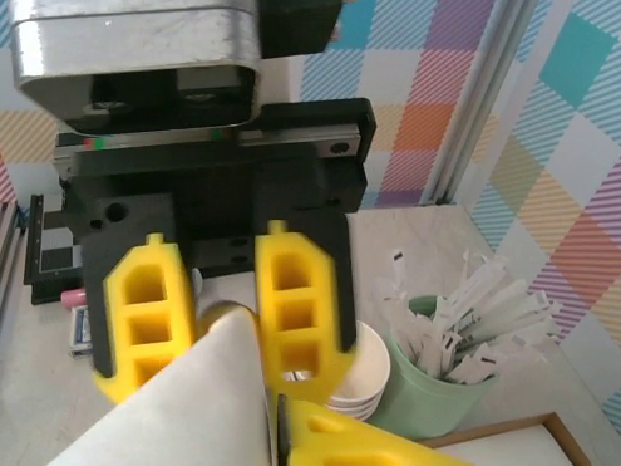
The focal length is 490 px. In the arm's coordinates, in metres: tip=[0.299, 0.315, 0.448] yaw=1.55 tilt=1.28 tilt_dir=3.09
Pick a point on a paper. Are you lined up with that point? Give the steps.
Paper: pixel (159, 454)
Going straight down, the gripper lands: below the picture
Error right in the picture: about -0.018 m
Error up in the picture: about -0.014 m (measured in the arm's xy plane; from this camera angle, the point appears above the landing spot)
Picture right, in the arm's axes = (cos(yaw), sin(yaw)) = (cos(1.55), sin(1.55)) = (0.021, 1.000)
Picture up, in the arm's axes = (-sin(yaw), cos(yaw)) = (-1.000, 0.021)
Move = error right * picture right + error up * picture up = -0.018 * (0.021, 1.000) + (-0.014) * (-1.000, 0.021) = (0.014, -0.018) m
Goal = tip + move = (0.299, 0.315) + (0.014, -0.018) = (0.313, 0.297) m
Distance to move = sqrt(0.014^2 + (-0.018)^2) = 0.023 m
Lined up (within 0.02 m)? 0.023 >= 0.02, so no
